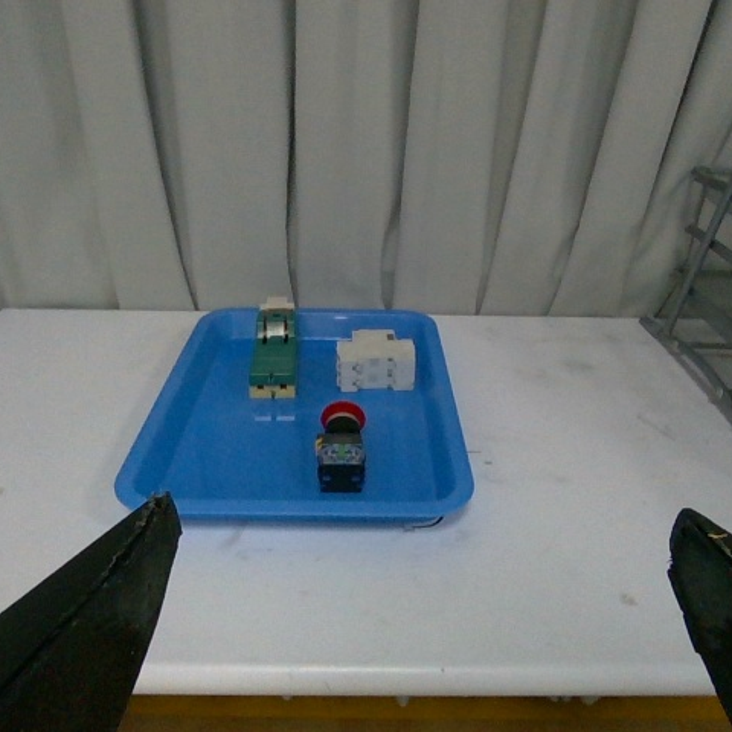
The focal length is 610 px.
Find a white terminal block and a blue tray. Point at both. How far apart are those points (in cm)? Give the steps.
White terminal block: pixel (375, 359), depth ≈ 59.5 cm
Blue tray: pixel (232, 456), depth ≈ 52.5 cm
Offset across the image ≈ 15.2 cm
Depth offset = 59.5 − 52.5 = 7.0 cm
Total distance = √(offset across the image² + depth offset²) = √(15.2² + 7.0²) = 16.7 cm
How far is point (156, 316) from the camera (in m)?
0.759
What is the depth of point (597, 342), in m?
0.704
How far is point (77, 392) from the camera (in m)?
0.613
